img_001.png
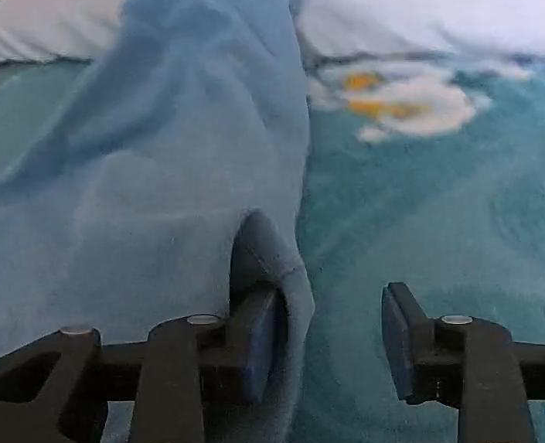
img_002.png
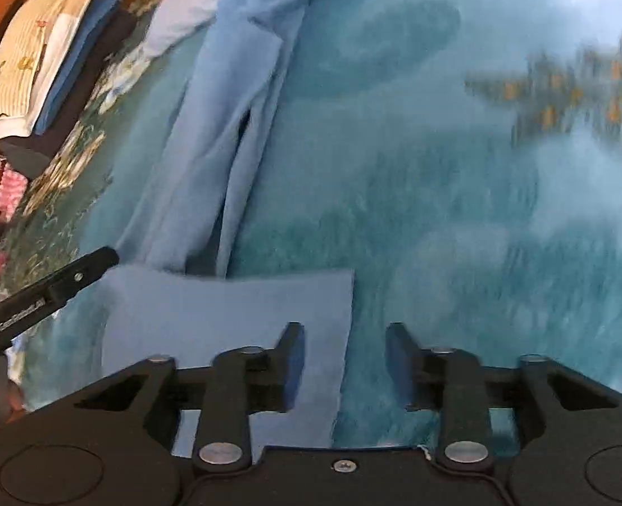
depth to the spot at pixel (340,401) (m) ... 0.17
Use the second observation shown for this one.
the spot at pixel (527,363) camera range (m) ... 0.08
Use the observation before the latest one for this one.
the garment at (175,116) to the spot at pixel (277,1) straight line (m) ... 0.10
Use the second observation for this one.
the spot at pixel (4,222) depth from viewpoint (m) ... 0.75
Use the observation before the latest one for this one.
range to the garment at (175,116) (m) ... 0.27
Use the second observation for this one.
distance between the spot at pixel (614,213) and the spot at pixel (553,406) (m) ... 0.11
